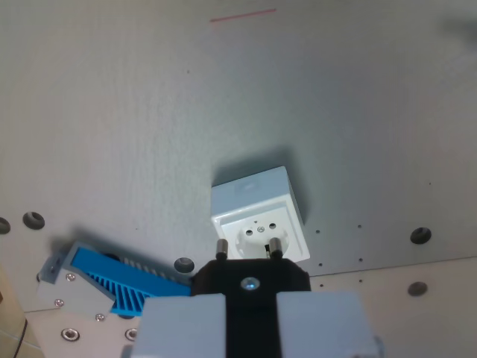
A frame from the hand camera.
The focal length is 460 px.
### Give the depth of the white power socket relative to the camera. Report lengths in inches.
Approximately 13.4 inches.

